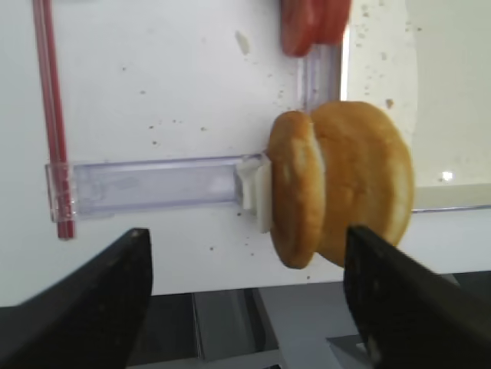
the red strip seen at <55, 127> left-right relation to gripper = left
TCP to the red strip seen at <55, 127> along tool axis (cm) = 13.6
